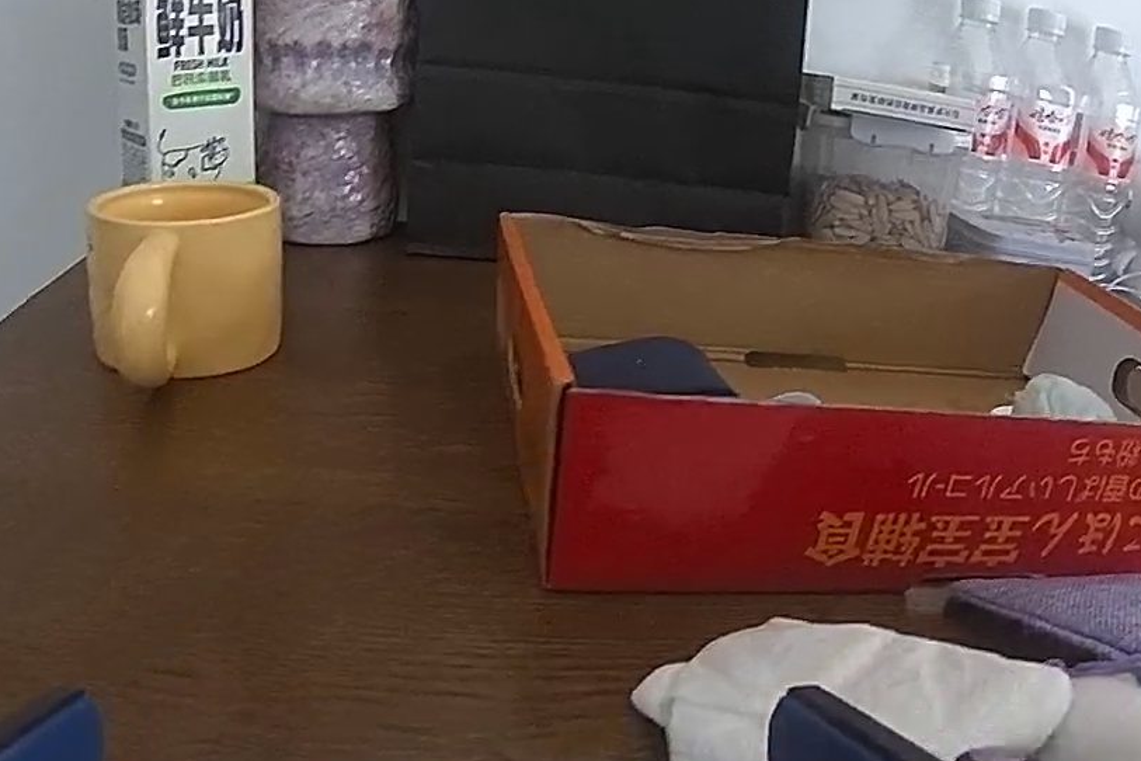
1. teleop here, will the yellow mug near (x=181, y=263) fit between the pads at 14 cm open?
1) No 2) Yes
2)
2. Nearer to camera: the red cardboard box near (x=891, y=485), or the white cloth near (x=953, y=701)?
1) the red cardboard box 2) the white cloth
2)
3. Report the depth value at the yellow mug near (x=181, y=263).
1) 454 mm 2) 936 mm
1)
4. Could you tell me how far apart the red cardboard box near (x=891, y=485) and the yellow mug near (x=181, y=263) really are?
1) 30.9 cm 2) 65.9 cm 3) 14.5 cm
1)
